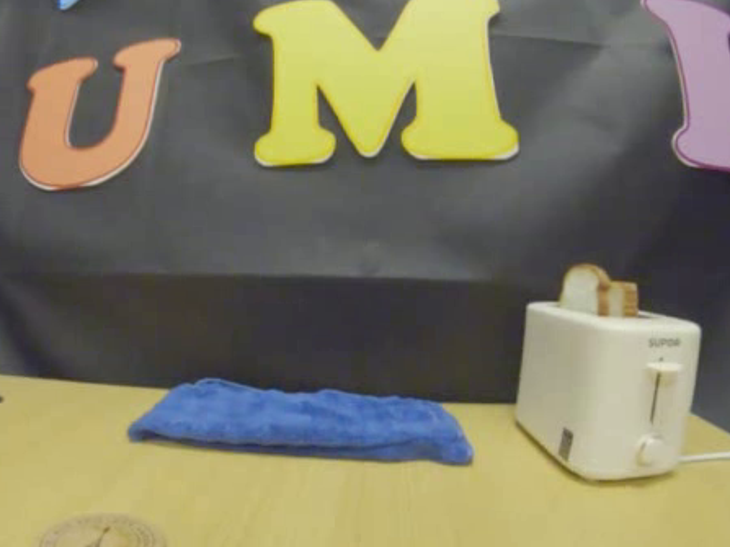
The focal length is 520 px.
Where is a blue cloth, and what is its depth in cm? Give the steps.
Pixel: (216, 413)
Opposite edges: (154, 407), (465, 437)
Apparent size = sqrt((465 - 154)^2 + (437 - 407)^2) = 312 px
Physical size: about 34.8 cm
Depth = focal length * physical size / apparent size = 520 * 34.8 / 312 = 58.0 cm
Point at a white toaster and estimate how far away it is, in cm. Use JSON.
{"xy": [608, 368], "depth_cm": 39.5}
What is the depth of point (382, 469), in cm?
48.0
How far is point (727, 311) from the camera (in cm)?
51.6
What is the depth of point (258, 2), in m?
0.65
